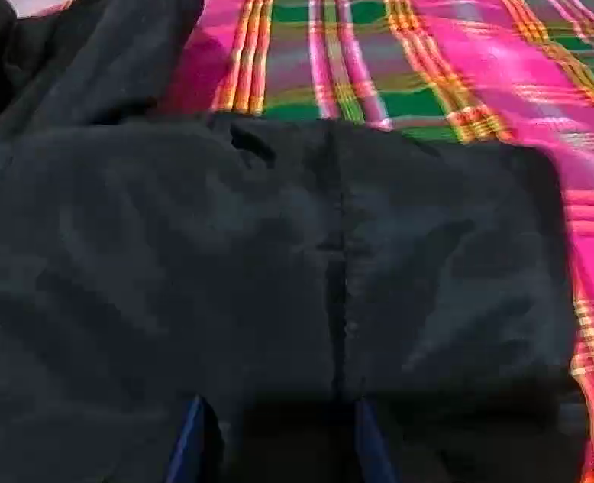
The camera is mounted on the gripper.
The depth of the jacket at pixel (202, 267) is 5.0 in.
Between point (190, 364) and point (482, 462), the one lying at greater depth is point (190, 364).
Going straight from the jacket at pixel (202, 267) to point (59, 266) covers 1.7 in.
